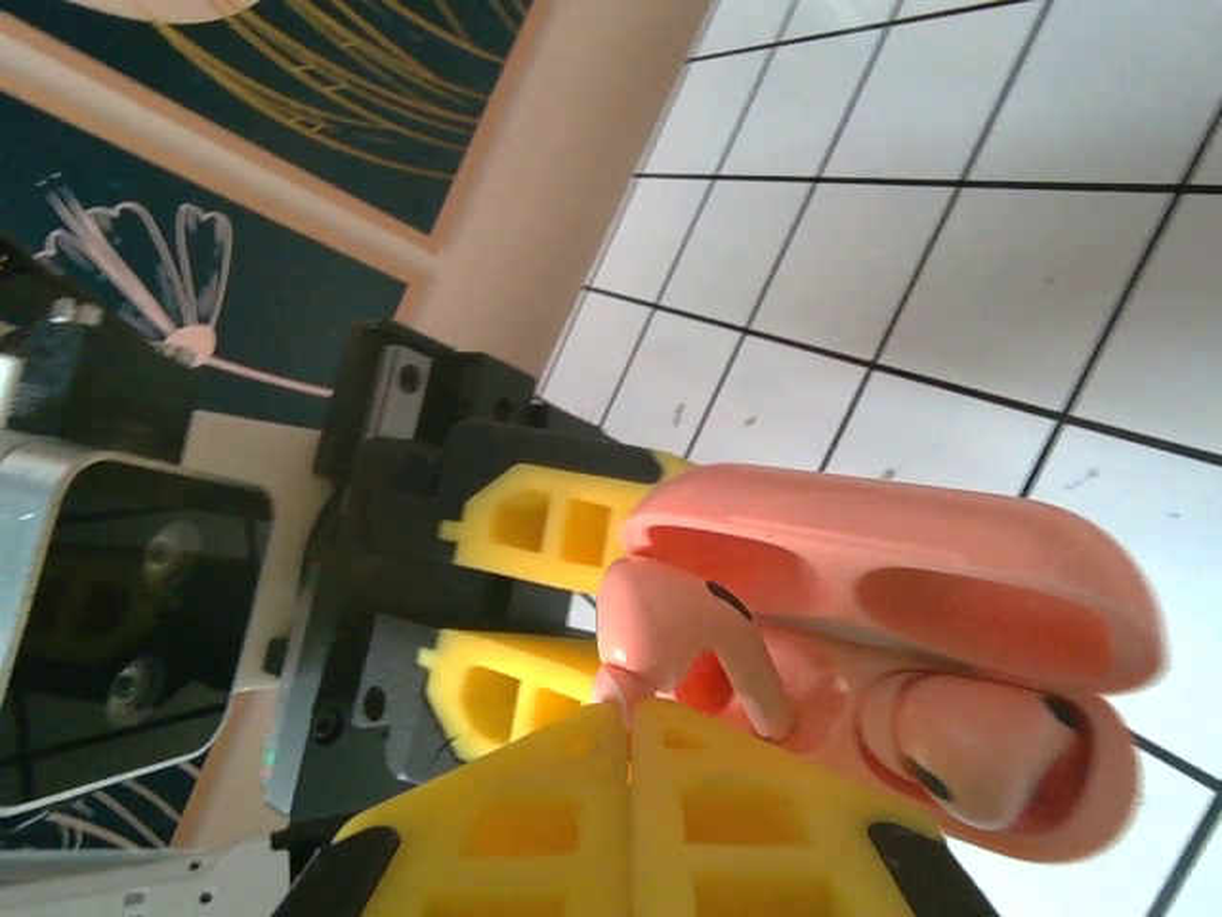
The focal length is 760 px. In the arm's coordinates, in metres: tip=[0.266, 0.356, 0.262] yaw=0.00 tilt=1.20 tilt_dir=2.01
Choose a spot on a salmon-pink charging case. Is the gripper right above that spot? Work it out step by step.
Salmon-pink charging case: at (902, 606)
Spot straight below the gripper: (1213, 841)
Gap right in the picture: about 0.027 m, ignoring height (the point only appears left of the landing spot because of the viewpoint)
Gap up in the picture: about 0.015 m
Picture right, in the arm's axes = (cos(yaw), sin(yaw)) = (cos(0.00), sin(0.00)) = (1.000, 0.000)
Picture up, in the arm's axes = (-sin(yaw), cos(yaw)) = (0.000, 1.000)
Move = gap right * picture right + gap up * picture up = 0.027 * (1.000, 0.000) + 0.015 * (0.000, 1.000) = (0.027, 0.015) m
Goal = tip + move = (0.266, 0.356) + (0.027, 0.015) = (0.293, 0.371) m
Distance to move = sqrt(0.027^2 + 0.015^2) = 0.031 m
Lined up (within 0.02 m)? 0.031 >= 0.02, so no
